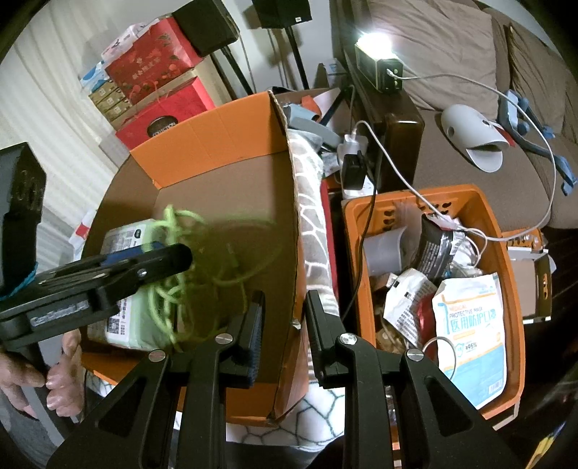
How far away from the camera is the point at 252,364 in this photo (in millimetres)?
72

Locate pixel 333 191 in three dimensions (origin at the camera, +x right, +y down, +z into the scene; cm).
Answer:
(11.2, -10.9, 47.9)

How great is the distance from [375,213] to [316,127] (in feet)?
1.139

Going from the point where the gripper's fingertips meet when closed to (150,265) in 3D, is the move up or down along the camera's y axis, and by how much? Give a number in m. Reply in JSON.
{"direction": "up", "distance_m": 0.021}

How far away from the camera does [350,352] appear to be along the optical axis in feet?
0.229

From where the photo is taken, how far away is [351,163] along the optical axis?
1.285ft

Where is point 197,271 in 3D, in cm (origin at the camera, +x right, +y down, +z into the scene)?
(-9.0, 3.4, 22.0)

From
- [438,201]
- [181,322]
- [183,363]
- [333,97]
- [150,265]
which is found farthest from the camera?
[333,97]

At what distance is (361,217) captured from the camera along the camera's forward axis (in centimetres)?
30.5

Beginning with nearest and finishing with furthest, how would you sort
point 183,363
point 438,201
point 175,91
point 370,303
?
point 183,363 → point 370,303 → point 438,201 → point 175,91

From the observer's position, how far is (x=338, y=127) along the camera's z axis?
21.98 inches

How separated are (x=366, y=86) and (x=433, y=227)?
0.362m

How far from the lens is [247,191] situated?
0.911 ft

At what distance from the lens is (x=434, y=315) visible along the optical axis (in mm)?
193

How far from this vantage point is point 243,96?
88.3 centimetres

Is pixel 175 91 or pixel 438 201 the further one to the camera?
pixel 175 91

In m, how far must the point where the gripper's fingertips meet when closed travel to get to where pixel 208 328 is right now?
0.114

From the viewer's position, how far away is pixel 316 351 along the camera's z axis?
76 millimetres

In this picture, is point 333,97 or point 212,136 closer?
point 212,136

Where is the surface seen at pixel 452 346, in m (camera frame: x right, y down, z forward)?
(0.175, 0.112, 0.162)

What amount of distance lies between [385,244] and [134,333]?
0.301 meters

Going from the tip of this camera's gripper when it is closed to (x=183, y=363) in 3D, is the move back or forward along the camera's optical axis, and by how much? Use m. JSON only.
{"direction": "back", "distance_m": 0.061}

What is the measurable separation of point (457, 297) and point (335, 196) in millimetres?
326

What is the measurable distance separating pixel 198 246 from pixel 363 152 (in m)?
0.385

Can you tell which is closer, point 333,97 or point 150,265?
point 150,265

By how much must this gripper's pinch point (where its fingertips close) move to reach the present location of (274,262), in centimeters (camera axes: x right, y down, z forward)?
(-1.0, -1.4, 9.1)

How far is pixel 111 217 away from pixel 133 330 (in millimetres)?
178
